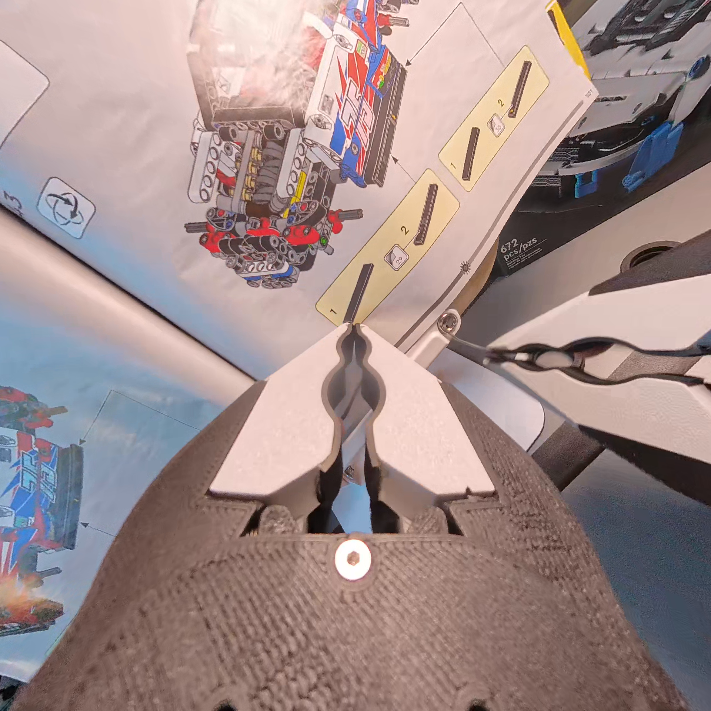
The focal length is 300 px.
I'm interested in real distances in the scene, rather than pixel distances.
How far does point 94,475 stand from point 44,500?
0.029 meters

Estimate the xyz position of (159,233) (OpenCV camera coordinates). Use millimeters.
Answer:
(-79, -50, 121)

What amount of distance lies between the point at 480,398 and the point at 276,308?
23.0cm

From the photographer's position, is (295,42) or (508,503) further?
(295,42)

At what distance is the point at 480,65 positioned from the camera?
14.5cm

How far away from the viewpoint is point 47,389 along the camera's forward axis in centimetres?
12.6

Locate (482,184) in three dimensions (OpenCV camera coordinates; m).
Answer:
(0.065, -0.087, 0.152)

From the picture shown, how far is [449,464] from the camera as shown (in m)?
0.071

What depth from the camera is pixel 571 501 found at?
0.220 metres

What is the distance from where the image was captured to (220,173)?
0.122 meters

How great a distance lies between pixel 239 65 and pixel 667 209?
13.88 inches

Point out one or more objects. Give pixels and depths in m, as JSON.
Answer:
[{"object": "instruction booklet", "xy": [269, 154], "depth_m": 0.124}]

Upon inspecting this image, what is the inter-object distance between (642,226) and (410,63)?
27.1 cm

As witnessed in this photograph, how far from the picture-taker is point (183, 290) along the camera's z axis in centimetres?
12.8

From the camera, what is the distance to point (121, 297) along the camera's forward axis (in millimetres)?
125

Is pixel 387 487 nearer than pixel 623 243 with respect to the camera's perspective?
Yes

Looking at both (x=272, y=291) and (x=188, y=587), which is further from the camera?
(x=272, y=291)

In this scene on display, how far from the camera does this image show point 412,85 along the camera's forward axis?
5.38 inches
